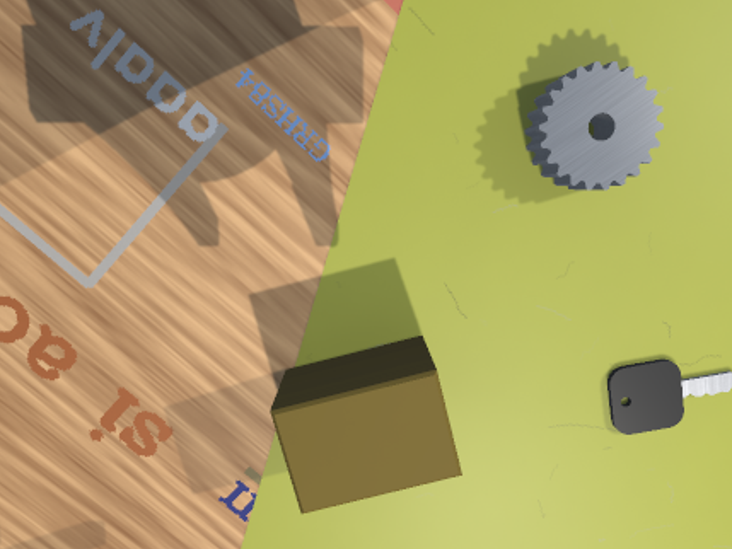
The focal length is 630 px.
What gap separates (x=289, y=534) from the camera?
0.254 meters

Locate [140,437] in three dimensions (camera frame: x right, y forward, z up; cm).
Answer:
(-8.9, 24.7, -6.4)

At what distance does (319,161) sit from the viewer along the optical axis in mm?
233

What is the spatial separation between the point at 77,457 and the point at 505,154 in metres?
0.203

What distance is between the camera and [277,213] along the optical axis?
0.772 feet

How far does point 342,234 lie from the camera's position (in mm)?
236

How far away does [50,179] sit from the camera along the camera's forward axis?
0.233 metres

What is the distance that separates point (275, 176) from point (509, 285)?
0.096 metres

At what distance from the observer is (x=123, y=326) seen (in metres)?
0.241

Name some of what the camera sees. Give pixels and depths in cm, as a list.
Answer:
- key (657, 394): 24.4 cm
- block (364, 425): 19.8 cm
- gear (613, 127): 21.5 cm

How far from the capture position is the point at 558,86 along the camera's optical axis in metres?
0.215

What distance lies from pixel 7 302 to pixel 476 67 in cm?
19.4

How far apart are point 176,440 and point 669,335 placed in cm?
19.7

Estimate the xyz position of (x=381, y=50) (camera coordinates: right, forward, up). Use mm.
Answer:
(5, 228, 79)

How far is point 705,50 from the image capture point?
229 millimetres
